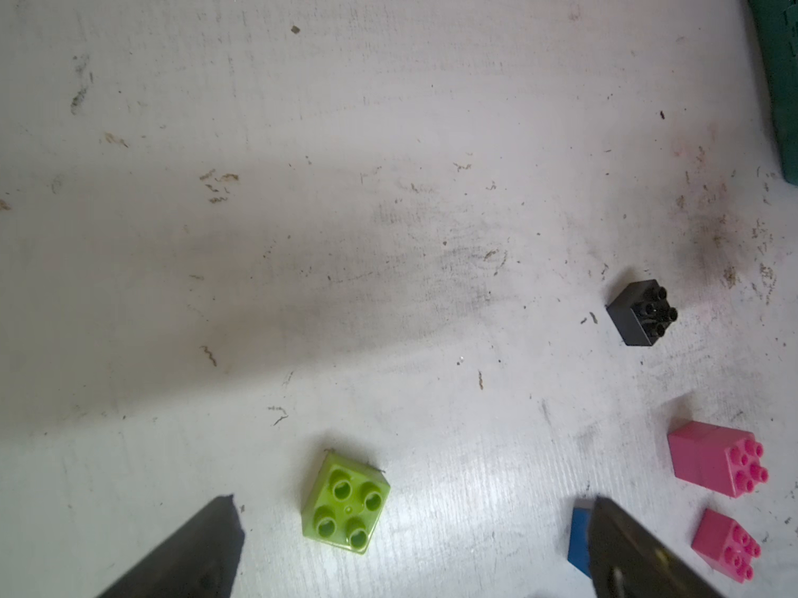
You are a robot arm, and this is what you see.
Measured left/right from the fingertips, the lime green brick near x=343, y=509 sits 0.032 metres left.
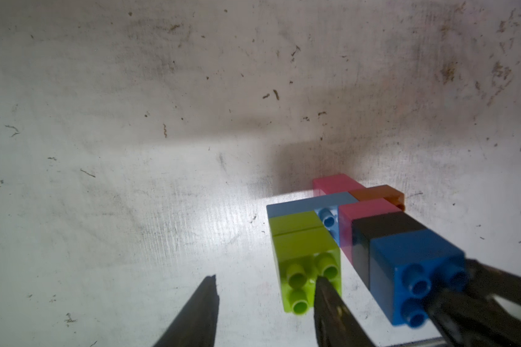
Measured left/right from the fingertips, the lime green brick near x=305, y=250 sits 0.020 metres right.
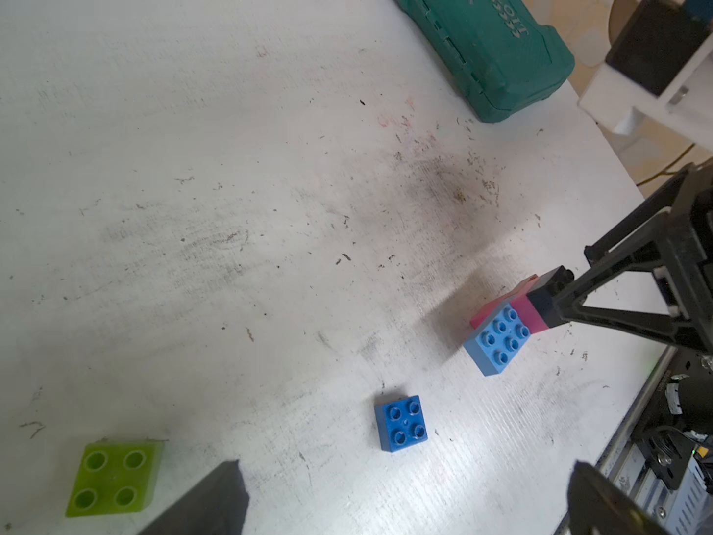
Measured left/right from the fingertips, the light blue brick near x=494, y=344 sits 0.068 metres right.
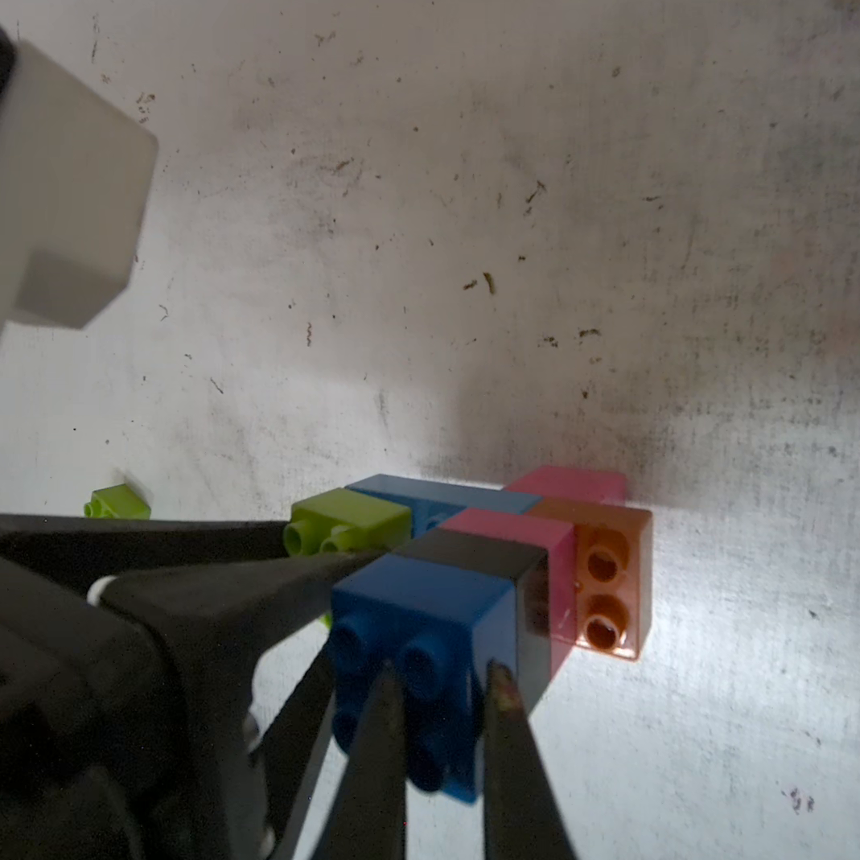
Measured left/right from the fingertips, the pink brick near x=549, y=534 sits 0.024 metres right.
